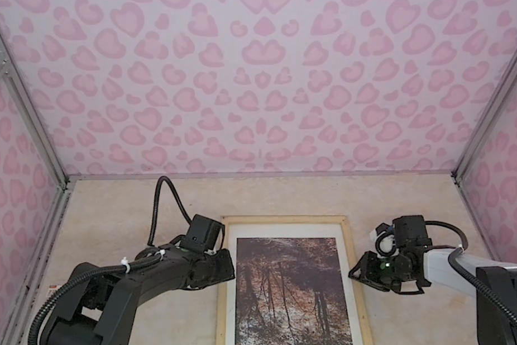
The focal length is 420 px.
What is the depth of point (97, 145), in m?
1.175
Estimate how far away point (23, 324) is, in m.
0.964
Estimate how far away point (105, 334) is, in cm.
50.7
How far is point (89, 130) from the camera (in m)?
1.141
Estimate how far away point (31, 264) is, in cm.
109.7
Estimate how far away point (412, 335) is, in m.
0.924
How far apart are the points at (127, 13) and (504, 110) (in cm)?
94.7
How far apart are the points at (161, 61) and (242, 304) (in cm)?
60.2
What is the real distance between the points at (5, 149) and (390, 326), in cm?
99.1
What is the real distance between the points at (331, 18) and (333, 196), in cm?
46.7
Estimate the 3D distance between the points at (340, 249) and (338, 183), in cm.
24.4
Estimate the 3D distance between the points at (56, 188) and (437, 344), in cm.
110.1
